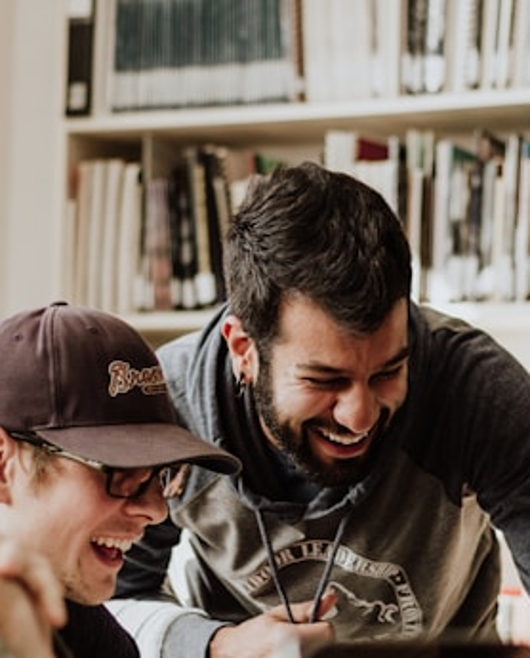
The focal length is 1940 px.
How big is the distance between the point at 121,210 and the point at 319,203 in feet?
5.28

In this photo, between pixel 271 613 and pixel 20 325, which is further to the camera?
pixel 271 613

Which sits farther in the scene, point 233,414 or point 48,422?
point 233,414

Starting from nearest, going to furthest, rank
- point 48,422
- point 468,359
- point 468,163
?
point 48,422 < point 468,359 < point 468,163

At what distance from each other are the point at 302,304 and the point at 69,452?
41cm

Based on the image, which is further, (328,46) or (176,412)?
(328,46)

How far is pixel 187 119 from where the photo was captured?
3609mm

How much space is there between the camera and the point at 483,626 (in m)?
2.53

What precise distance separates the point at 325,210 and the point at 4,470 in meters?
0.51

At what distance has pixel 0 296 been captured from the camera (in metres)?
3.94

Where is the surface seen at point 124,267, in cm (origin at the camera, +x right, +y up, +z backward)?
(-27, 12, -368)

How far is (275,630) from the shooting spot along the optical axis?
80.9 inches

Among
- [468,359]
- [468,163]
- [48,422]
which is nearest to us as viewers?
[48,422]

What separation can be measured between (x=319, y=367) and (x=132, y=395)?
293 mm

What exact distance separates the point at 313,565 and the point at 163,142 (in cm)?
158

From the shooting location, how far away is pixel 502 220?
11.2ft

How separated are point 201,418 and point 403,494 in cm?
25

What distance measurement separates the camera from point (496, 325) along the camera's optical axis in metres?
3.44

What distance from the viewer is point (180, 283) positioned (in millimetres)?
3647

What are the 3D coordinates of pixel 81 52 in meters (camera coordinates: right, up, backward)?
(-0.35, 0.53, -3.74)

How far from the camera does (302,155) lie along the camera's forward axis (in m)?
3.76

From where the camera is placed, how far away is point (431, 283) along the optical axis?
11.2 feet

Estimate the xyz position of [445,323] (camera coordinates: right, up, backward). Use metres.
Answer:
(0.21, 0.01, -2.29)
